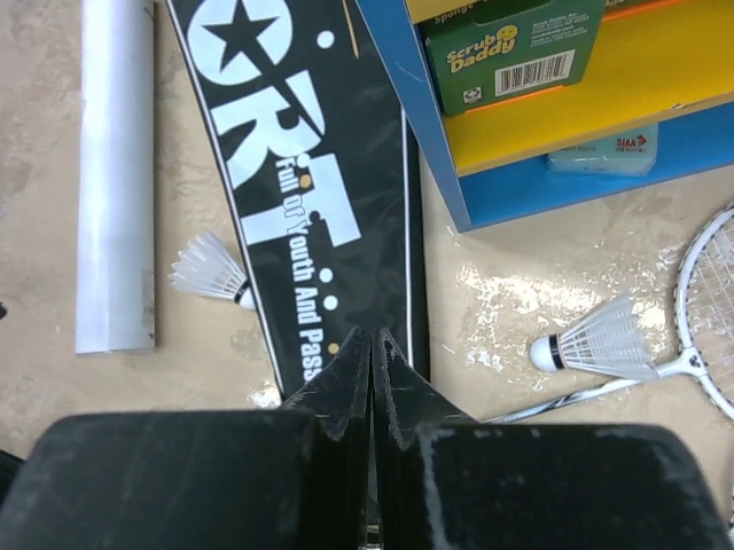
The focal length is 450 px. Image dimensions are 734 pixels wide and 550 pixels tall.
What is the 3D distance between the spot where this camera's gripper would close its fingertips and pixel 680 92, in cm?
19.1

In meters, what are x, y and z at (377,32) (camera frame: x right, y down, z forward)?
(0.000, -0.069, 0.124)

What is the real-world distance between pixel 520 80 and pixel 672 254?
8.15 inches

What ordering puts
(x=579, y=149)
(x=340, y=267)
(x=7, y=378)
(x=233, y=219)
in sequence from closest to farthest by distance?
1. (x=579, y=149)
2. (x=340, y=267)
3. (x=233, y=219)
4. (x=7, y=378)

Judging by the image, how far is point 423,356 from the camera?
347 mm

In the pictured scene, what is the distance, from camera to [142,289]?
0.418 metres

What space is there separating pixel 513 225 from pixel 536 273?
4.3cm

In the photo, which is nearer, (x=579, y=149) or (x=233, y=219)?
(x=579, y=149)

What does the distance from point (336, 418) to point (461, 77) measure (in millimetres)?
179

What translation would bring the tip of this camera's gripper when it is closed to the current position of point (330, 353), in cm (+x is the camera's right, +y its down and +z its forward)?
(-3.5, 4.0, 21.9)

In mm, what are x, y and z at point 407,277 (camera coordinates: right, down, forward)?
(25, -3, 360)

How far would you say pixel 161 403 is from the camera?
1.436 ft

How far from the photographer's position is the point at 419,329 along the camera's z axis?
1.148ft

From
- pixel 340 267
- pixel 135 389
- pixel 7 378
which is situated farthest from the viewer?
pixel 7 378

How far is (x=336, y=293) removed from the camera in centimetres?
38.1

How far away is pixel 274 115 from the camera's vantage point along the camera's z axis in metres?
0.415

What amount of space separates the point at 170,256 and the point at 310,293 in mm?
171

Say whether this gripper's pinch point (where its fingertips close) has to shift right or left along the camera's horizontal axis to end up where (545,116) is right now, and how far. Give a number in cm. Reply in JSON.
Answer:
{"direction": "right", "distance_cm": 8.7}

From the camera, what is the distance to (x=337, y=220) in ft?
1.273

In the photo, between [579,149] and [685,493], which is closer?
[685,493]

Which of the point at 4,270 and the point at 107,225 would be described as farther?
the point at 4,270

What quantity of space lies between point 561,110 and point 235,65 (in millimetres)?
328

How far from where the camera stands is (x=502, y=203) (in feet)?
1.169

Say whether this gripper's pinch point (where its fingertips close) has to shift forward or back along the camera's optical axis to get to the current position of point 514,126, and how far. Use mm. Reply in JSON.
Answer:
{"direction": "forward", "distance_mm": 80}

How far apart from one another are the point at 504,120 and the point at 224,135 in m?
0.290

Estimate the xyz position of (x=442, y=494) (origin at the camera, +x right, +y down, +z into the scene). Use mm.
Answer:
(4, 14, 30)

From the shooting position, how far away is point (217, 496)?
30 millimetres
